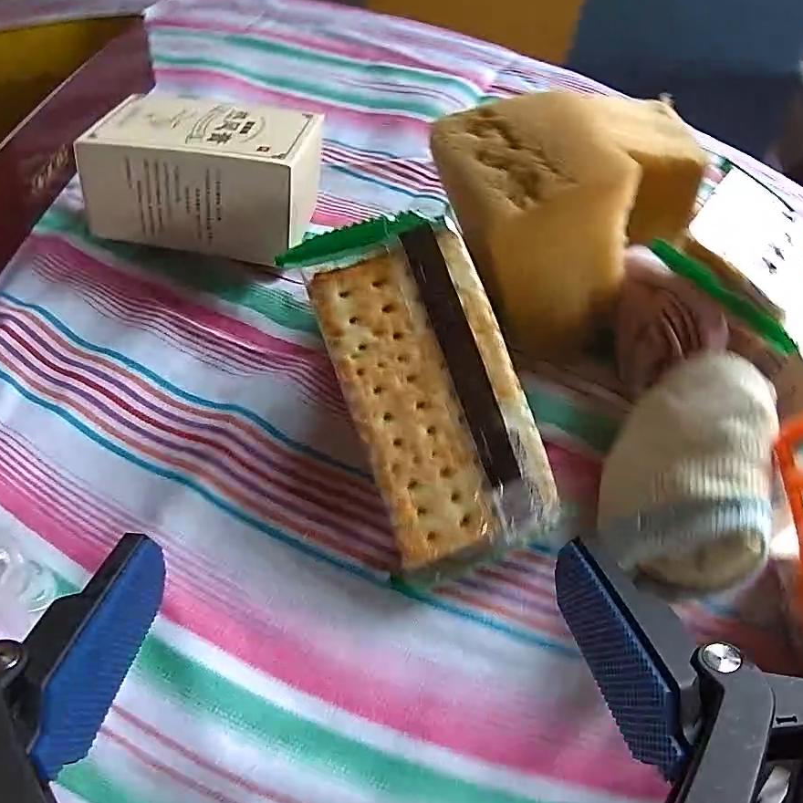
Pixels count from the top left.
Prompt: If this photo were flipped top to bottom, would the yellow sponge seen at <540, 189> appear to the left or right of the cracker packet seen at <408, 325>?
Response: right

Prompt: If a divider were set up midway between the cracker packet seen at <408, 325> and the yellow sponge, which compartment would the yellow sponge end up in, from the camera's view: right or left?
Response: right

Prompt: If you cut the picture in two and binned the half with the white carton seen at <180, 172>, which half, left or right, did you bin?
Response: left

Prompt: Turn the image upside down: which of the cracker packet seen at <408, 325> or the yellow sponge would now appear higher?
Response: the cracker packet

